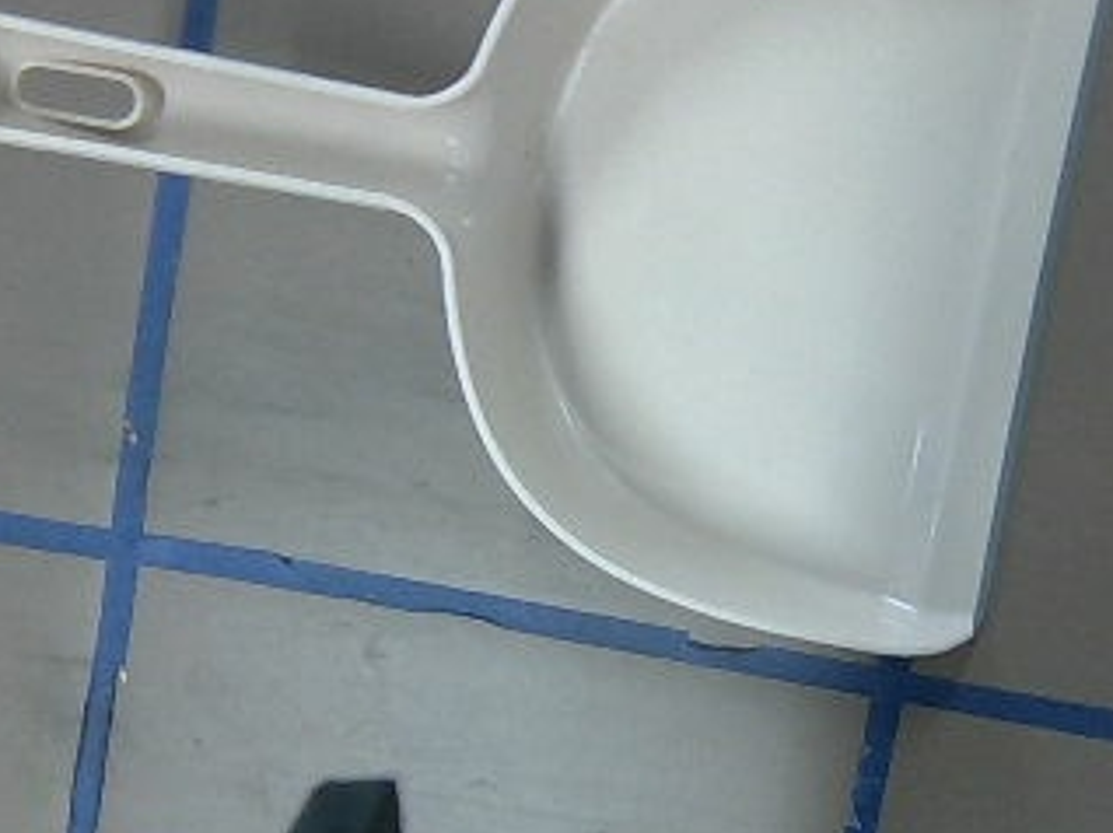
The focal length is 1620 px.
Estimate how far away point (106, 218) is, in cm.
49.6
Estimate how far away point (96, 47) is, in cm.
43.4
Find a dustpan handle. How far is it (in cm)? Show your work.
Pixel: (22, 82)
Opposite edges: (190, 173), (213, 56)
Apparent size = √((213 − 190)² + (173 − 56)²) = 119 px
True size ≈ 3.3 cm
Depth = focal length × true size ÷ apparent size = 1620 × 3.3 ÷ 119 = 44.9 cm
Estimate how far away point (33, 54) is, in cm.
43.8
